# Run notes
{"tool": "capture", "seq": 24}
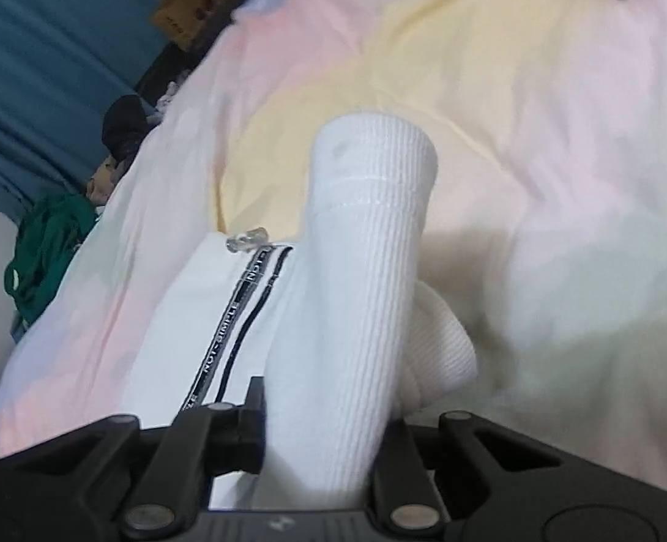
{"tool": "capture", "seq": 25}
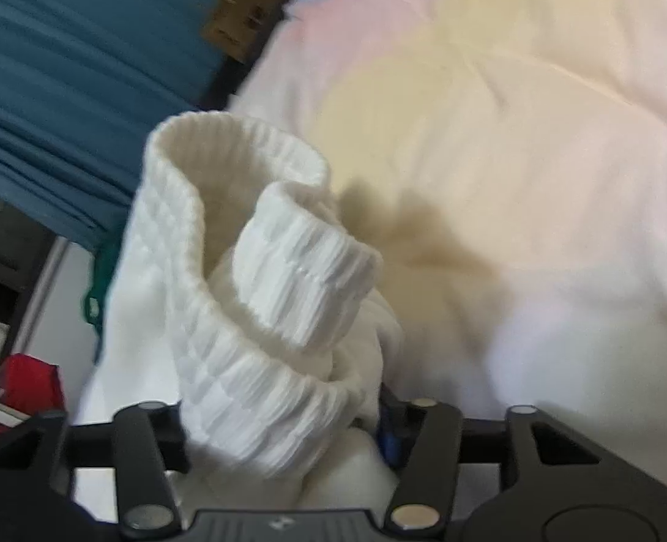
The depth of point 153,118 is 163 centimetres.
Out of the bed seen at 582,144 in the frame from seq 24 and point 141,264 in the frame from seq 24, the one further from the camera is point 141,264 in the frame from seq 24.
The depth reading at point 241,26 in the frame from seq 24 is 59 centimetres.
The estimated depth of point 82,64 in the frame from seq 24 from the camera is 147 centimetres.
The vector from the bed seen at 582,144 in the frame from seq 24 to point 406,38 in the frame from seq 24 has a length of 19 centimetres.
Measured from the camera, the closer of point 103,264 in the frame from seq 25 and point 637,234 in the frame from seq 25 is point 637,234 in the frame from seq 25.
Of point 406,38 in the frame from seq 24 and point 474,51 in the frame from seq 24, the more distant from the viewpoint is point 406,38 in the frame from seq 24.
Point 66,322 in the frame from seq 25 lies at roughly 156 centimetres from the camera.
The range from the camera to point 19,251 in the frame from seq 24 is 123 centimetres.
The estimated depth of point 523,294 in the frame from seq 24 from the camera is 16 centimetres.
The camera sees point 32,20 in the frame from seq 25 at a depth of 130 centimetres.
